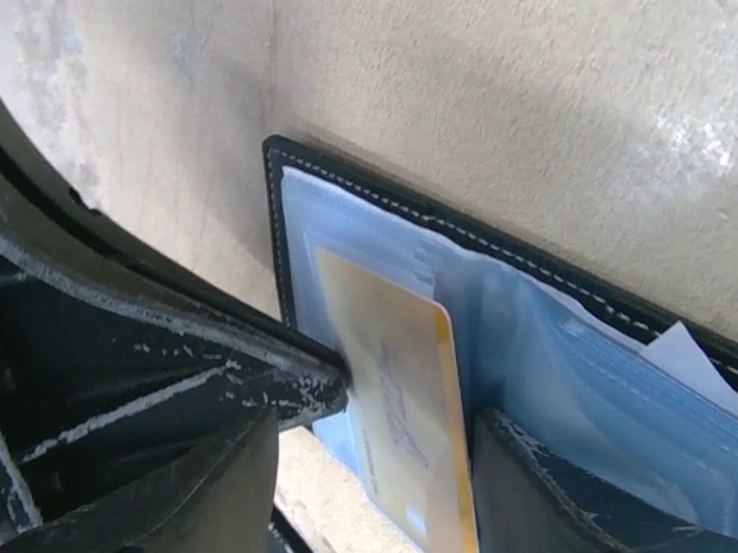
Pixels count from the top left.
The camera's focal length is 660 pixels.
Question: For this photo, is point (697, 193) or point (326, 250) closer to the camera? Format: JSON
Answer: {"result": "point (697, 193)"}

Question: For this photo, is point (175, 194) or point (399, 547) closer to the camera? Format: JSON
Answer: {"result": "point (399, 547)"}

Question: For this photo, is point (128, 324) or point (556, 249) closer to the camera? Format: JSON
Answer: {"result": "point (556, 249)"}

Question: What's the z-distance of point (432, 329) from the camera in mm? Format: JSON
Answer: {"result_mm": 138}

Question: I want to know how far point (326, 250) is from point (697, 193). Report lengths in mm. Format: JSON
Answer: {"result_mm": 90}

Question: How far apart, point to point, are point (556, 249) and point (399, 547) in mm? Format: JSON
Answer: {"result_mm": 133}

